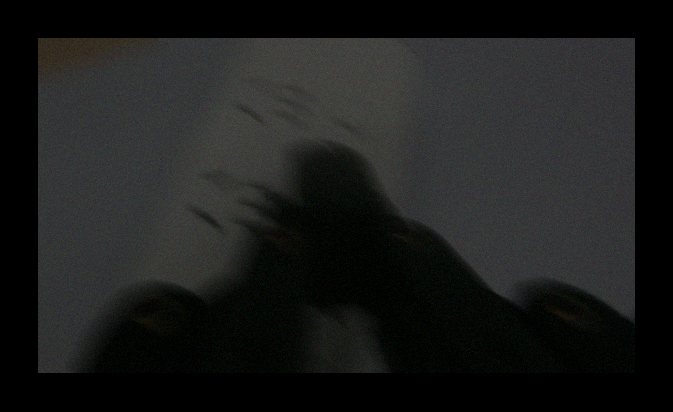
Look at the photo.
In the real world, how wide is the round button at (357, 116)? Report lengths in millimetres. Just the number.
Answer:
14
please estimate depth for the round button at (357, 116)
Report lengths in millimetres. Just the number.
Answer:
125
